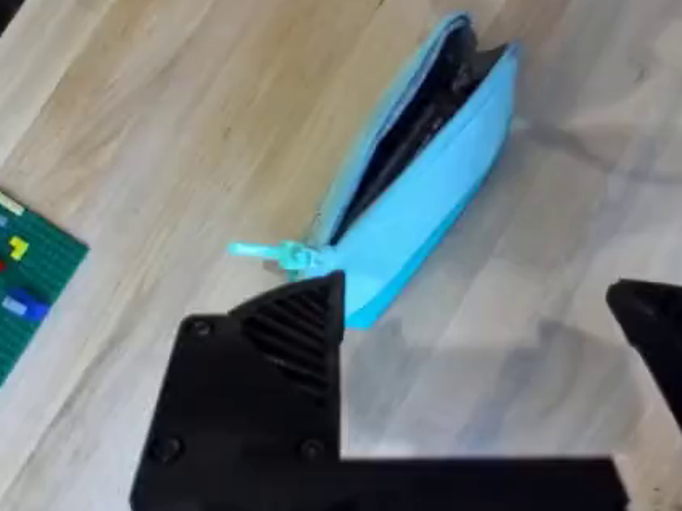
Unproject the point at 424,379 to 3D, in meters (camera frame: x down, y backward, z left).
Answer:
(0.089, -0.421, -0.060)

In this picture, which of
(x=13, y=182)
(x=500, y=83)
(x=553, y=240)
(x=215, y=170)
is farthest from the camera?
(x=13, y=182)

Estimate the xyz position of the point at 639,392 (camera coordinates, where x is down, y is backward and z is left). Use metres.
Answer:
(0.092, -0.393, -0.201)

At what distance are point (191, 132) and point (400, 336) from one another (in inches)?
9.75

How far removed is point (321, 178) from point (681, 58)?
0.28 metres

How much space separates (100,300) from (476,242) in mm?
305

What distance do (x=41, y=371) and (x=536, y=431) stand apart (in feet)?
1.27

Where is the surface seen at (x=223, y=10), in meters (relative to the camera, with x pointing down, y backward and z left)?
(-0.218, -0.523, 0.104)

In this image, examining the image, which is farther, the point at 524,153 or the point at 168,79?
the point at 168,79

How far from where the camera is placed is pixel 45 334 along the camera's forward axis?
48.7cm

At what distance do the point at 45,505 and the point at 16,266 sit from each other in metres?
0.20

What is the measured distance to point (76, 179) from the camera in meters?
0.51

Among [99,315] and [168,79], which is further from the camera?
[168,79]

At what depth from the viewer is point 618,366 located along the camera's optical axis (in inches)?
15.72

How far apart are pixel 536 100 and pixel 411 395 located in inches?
9.56

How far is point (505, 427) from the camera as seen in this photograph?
1.327 feet

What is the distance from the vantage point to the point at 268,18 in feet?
1.68

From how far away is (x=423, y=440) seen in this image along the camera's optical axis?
413 mm

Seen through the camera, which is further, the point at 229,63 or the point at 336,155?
the point at 229,63

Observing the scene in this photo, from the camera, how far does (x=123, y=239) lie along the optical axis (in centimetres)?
49.2

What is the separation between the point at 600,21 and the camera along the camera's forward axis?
0.46m

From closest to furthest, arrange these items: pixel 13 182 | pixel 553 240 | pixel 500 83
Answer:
1. pixel 500 83
2. pixel 553 240
3. pixel 13 182

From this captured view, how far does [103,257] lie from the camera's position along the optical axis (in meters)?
0.49
